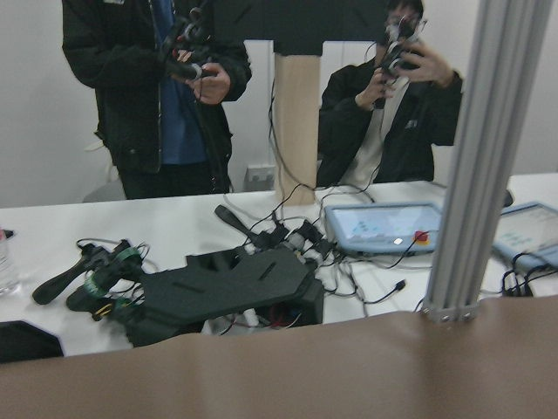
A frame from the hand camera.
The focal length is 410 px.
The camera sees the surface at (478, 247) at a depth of 49.6 centimeters.
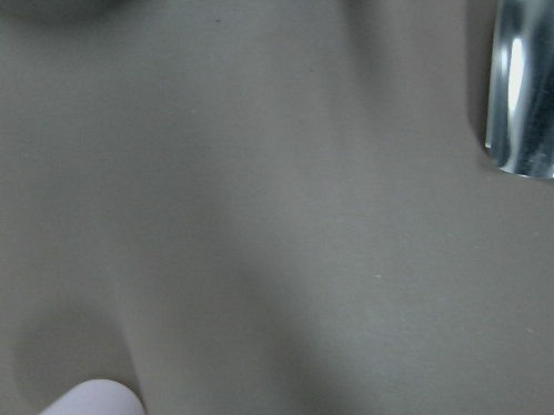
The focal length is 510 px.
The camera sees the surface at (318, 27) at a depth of 31.3 centimeters.
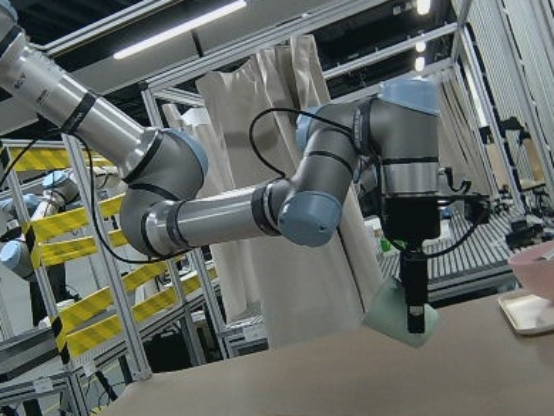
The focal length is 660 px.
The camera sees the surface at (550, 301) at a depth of 130.8 centimeters.
